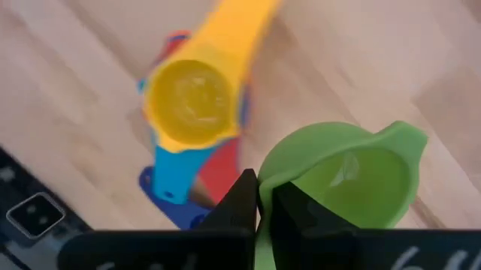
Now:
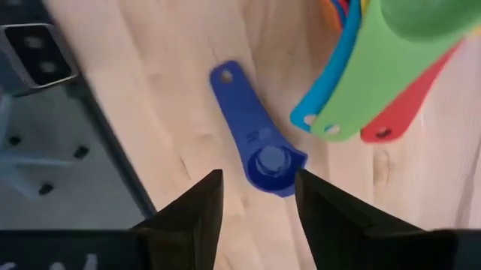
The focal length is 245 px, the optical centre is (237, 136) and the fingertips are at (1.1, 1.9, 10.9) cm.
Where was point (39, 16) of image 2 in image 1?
[26, 184]
